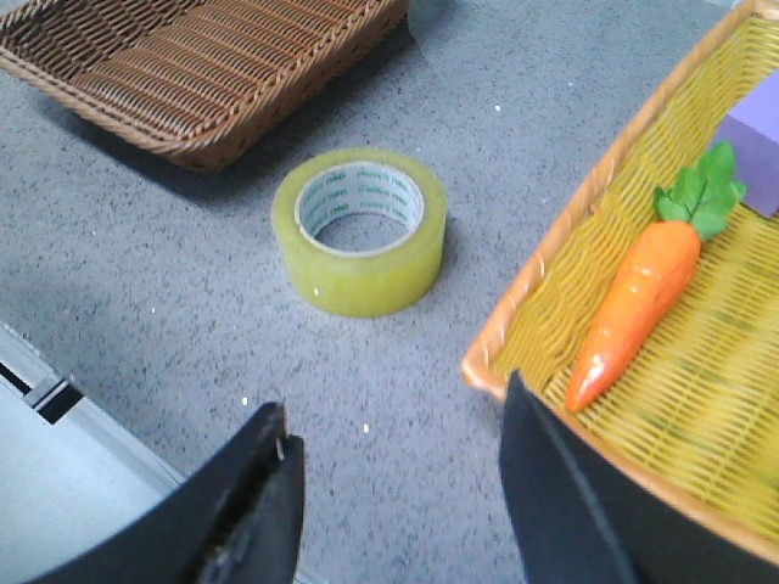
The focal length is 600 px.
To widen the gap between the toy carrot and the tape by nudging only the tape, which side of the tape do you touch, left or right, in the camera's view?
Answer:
right
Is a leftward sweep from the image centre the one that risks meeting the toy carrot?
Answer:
no
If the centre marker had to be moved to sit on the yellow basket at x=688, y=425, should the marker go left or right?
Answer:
right
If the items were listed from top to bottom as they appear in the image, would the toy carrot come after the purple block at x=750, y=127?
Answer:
yes
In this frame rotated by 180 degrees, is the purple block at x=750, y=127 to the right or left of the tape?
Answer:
left
